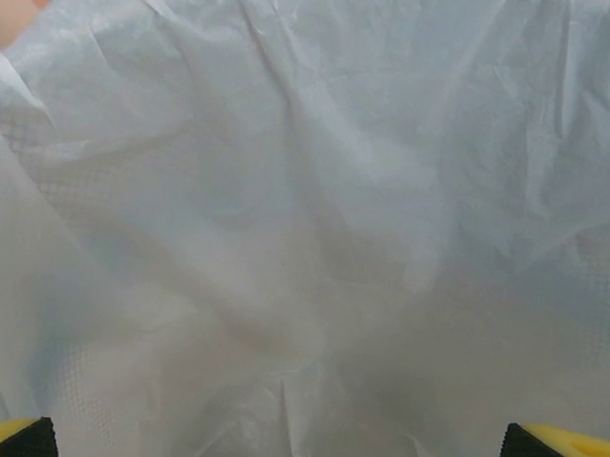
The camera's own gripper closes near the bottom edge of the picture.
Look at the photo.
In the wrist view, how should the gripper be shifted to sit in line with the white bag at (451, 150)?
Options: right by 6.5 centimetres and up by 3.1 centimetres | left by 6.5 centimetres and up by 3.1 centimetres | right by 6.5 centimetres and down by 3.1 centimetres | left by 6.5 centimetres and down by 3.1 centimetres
right by 6.5 centimetres and up by 3.1 centimetres
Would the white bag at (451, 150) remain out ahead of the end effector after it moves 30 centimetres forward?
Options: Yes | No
No
